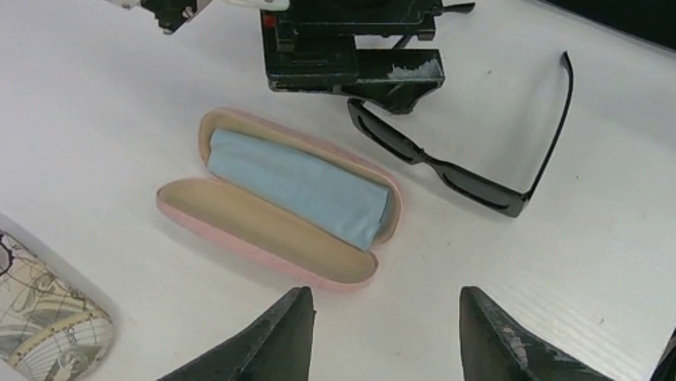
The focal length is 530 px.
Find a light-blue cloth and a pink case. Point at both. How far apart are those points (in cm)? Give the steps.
Light-blue cloth: pixel (324, 194), depth ~ 37.1 cm
Pink case: pixel (222, 212), depth ~ 38.3 cm
Gap in the image plane ~ 7.6 cm
Depth gap = 38.3 - 37.1 = 1.2 cm
Total distance = sqrt(gap in the image plane**2 + depth gap**2) = sqrt(7.6**2 + 1.2**2) = 7.7 cm
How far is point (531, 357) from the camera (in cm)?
9.1
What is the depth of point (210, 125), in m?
0.374
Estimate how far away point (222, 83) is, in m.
0.430
